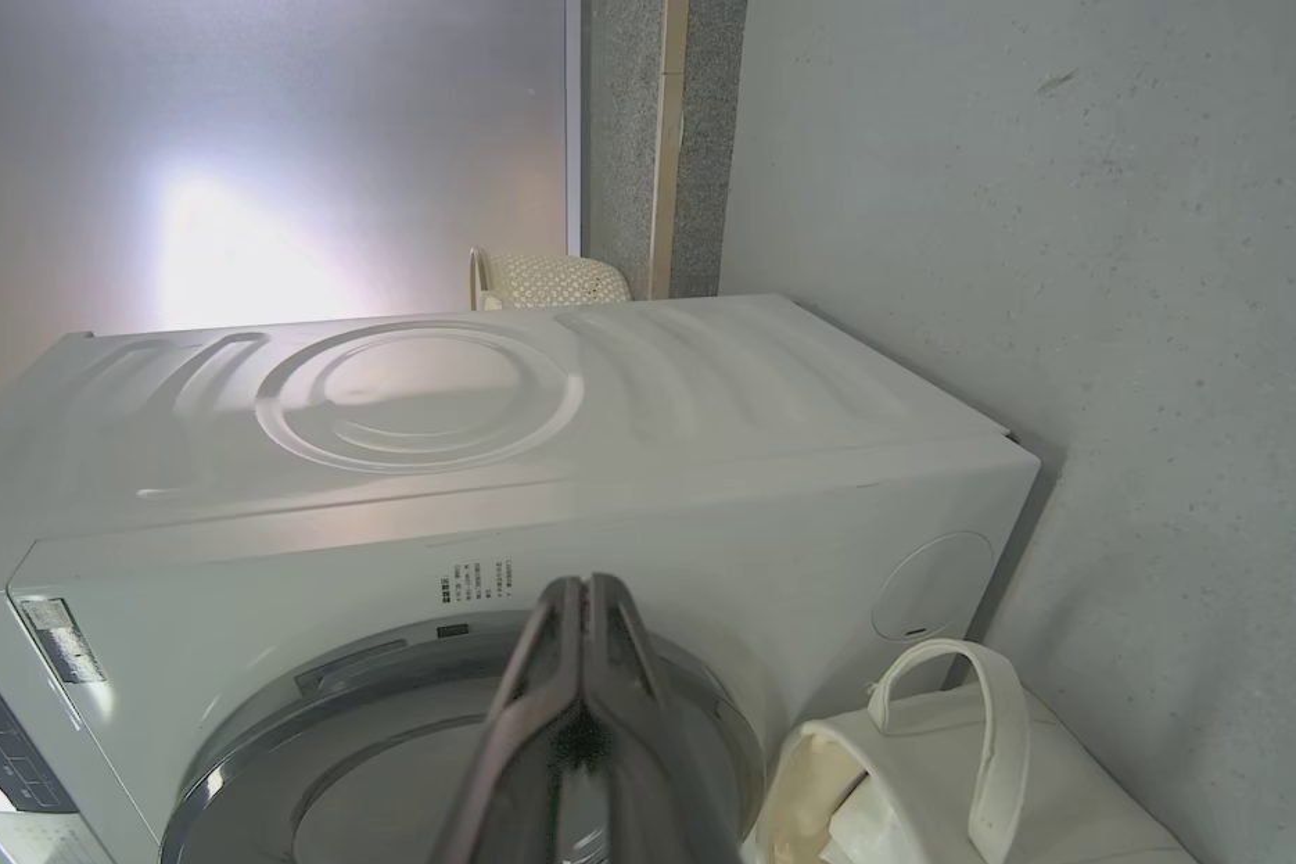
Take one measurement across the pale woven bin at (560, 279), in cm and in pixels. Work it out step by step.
Physical size ~ 21.3 cm
Edges: (470, 279), (623, 279)
Size in pixels = 623 - 470 = 153 px
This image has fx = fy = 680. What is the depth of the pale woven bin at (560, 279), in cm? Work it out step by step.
Distance = focal length * physical size / size in pixels = 680 * 21.3 / 153 = 94.7 cm
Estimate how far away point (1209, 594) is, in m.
0.41
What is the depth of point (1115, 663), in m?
0.47
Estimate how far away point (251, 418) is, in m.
0.52
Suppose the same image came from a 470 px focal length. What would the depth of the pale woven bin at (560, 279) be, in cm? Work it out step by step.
Distance = focal length * physical size / size in pixels = 470 * 21.3 / 153 = 65.4 cm
